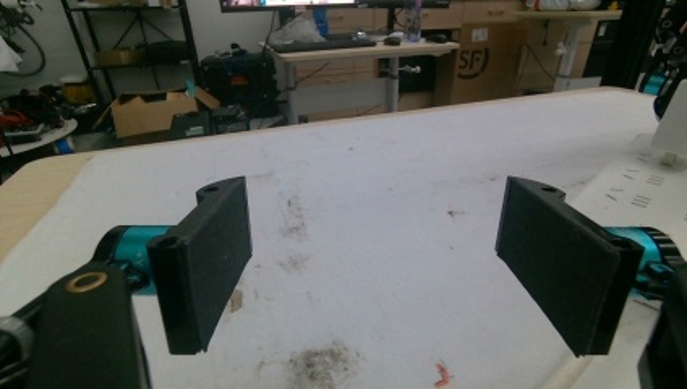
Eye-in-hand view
the spot at pixel (x=109, y=81) depth: 2.64 m
distance between the spot at pixel (x=491, y=219) and the spot at pixel (x=145, y=133): 2.35 m
nearer of the spot at pixel (x=120, y=91) and the spot at pixel (x=145, y=133): the spot at pixel (x=145, y=133)
Euclidean distance the spot at pixel (x=109, y=81) to the spot at pixel (x=376, y=230): 3.12 m
depth of the spot at pixel (x=491, y=219): 0.26 m
